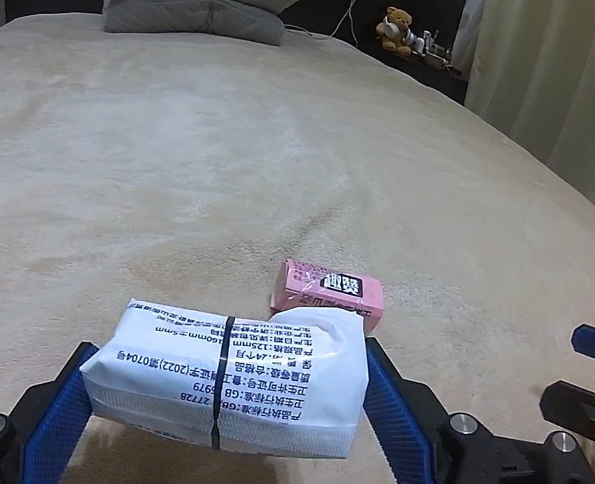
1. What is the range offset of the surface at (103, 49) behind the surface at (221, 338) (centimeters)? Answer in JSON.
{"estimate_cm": 63.7}
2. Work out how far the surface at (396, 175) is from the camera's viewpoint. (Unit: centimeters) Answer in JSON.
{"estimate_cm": 44.8}
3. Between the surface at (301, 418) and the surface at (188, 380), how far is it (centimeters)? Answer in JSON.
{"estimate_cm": 3.1}
